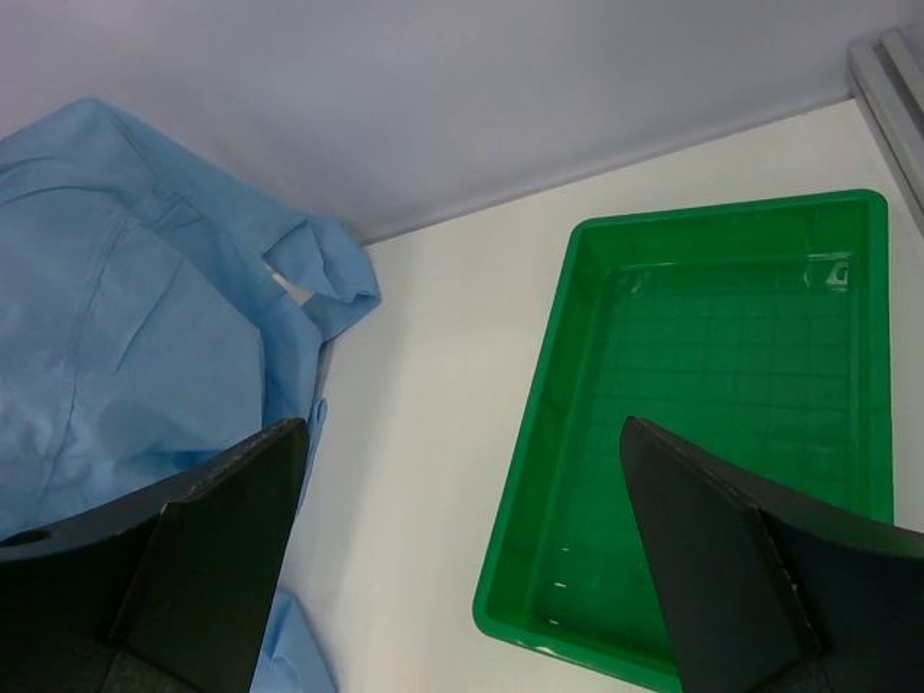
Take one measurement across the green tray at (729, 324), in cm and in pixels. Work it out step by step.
Physical span ~ 24.7 cm
Opposite edges: (534, 379), (891, 474)
Span in the image = sqrt((891 - 534)**2 + (474 - 379)**2) = 369 px
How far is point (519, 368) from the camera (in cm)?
56.8
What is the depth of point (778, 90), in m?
0.566
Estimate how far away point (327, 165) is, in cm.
71.7
